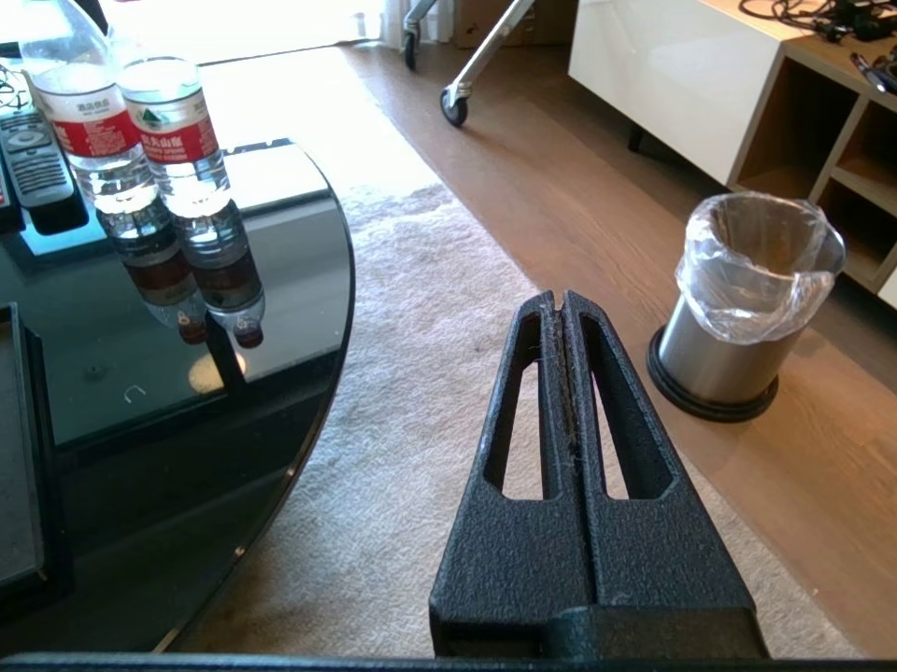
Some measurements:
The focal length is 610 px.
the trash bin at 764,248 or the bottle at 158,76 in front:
The bottle.
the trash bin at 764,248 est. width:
19 centimeters.
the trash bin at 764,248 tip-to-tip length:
37 centimeters.
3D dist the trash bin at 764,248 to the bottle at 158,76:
84 centimeters.
